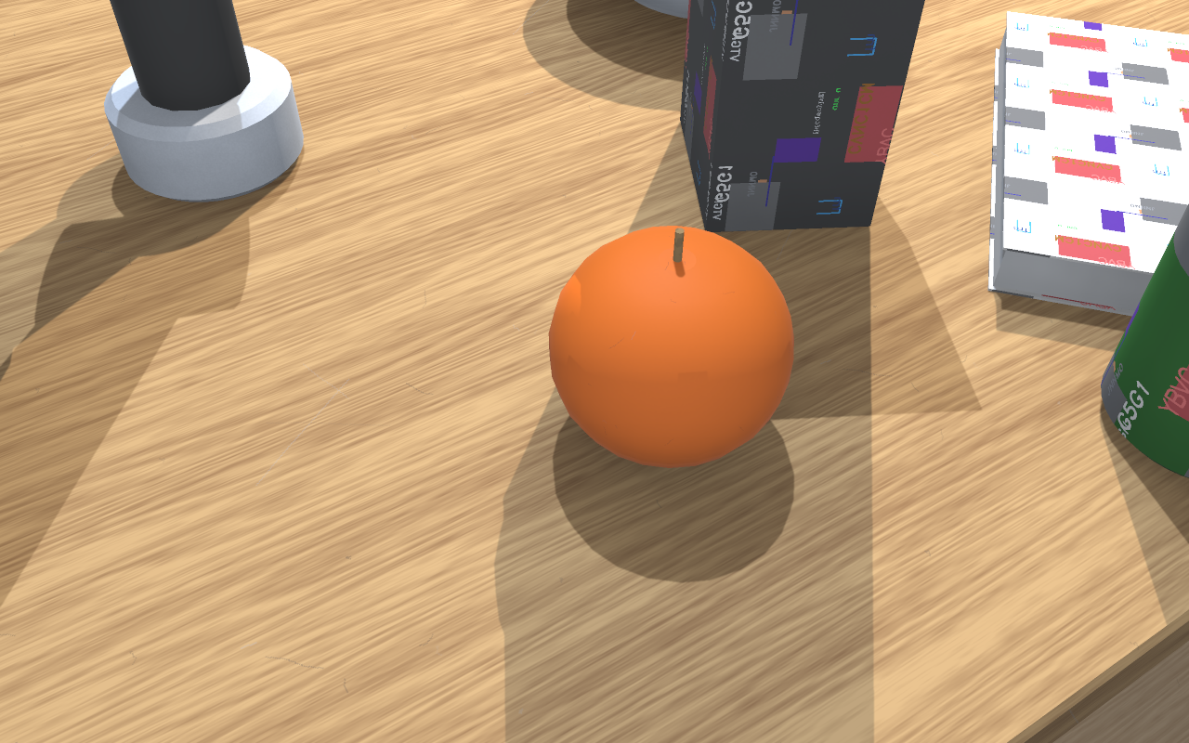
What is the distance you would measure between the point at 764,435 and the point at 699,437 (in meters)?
0.052

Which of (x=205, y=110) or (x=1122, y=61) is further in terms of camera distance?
(x=1122, y=61)

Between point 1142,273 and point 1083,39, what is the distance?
0.547 feet

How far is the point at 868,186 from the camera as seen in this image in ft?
1.323

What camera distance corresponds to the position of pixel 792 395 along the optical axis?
1.162 feet

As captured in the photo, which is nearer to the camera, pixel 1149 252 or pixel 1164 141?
pixel 1149 252

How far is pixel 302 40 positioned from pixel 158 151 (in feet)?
0.458

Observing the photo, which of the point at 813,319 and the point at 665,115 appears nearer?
the point at 813,319

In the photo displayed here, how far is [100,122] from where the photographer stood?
46.7 centimetres

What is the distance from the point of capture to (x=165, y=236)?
411 millimetres

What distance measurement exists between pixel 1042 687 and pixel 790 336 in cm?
11.5

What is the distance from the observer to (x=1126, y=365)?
0.329 metres

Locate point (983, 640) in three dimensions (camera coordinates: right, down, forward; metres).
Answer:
(0.106, 0.074, 0.290)

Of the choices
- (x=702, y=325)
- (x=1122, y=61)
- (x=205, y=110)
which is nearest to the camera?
(x=702, y=325)

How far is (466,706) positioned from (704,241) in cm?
14.4

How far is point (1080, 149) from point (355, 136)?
300mm

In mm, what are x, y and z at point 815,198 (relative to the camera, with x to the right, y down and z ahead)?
(84, -66, 406)

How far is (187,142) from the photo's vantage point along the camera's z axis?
0.402 metres

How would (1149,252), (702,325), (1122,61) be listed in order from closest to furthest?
1. (702,325)
2. (1149,252)
3. (1122,61)

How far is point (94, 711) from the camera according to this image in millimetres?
274

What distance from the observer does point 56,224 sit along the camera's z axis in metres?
0.416

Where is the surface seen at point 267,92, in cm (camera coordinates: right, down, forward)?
(-12.9, -11.0, 41.9)

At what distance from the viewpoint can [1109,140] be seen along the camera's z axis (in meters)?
0.426
